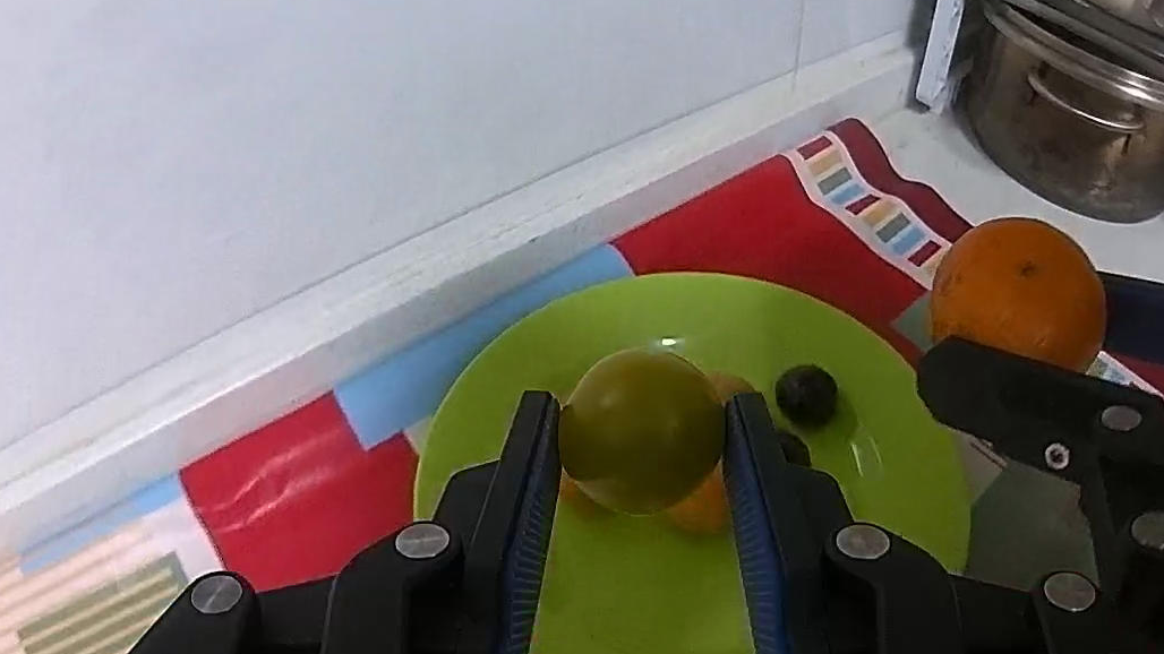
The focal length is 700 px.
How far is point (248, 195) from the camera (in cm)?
23.4
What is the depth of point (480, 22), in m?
0.263
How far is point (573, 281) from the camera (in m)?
0.337
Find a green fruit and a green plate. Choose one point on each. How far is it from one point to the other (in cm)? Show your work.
Green fruit: at (642, 446), depth ≈ 10.8 cm
Green plate: at (909, 485), depth ≈ 25.3 cm
Gap across the image ≈ 12.7 cm
Depth gap = 25.3 − 10.8 = 14.5 cm
Straight-line distance = √(gap across the image² + depth gap²) = √(12.7² + 14.5²) = 19.3 cm
